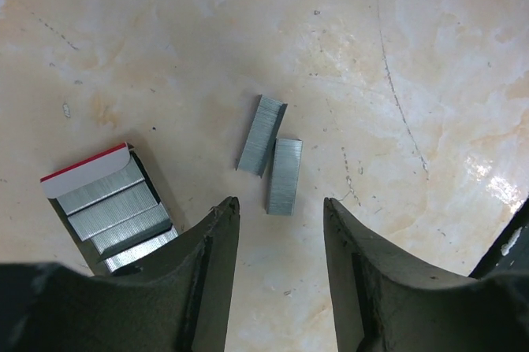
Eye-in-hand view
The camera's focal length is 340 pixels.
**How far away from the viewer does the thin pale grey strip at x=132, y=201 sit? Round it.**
Somewhere near 6 inches.

